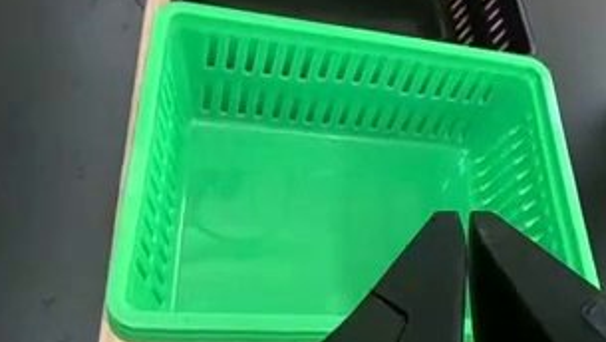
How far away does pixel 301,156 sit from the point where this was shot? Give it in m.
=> 0.285 metres
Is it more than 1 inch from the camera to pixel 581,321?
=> yes
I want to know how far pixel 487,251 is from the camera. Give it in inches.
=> 3.4 inches
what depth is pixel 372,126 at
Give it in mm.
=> 288 millimetres
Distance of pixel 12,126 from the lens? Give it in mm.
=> 329 millimetres
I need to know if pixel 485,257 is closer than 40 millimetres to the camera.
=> no
